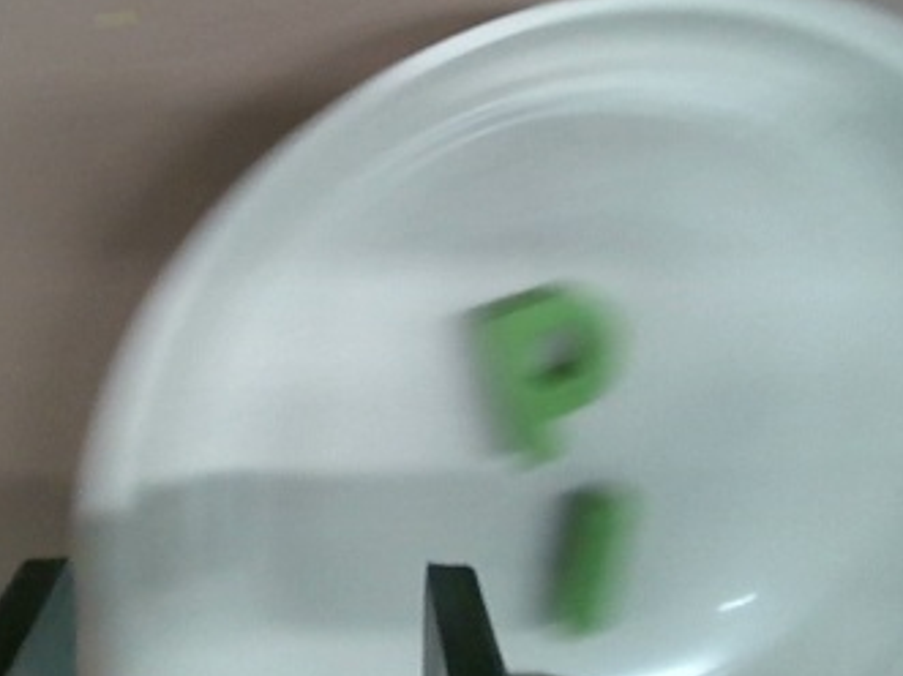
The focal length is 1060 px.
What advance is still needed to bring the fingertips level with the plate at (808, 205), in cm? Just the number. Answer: 4.3
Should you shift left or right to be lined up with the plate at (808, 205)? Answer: right
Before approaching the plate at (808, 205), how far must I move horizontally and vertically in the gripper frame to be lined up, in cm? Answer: 10.4 right, 6.1 up
